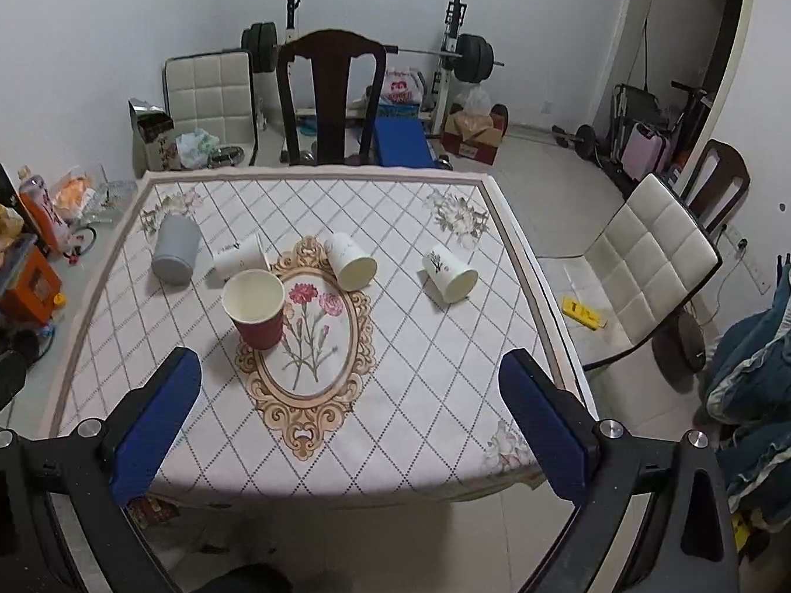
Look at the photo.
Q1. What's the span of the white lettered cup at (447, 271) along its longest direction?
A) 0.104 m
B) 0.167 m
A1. A

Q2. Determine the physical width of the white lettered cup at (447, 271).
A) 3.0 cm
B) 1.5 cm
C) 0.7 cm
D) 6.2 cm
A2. D

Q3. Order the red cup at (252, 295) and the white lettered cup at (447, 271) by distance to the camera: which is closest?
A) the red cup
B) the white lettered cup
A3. A

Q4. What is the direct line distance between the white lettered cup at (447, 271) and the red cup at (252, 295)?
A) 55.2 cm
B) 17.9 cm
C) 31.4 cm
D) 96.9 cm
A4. C

